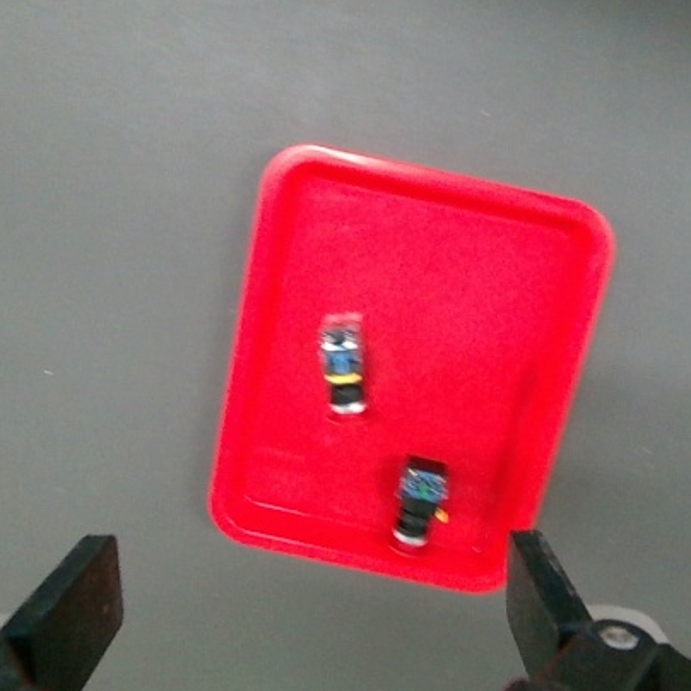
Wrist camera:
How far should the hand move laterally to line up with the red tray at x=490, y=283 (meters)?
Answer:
0.115 m to the right
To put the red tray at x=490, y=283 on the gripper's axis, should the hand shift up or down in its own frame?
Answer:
up
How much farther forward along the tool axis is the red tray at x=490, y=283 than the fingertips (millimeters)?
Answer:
373 mm
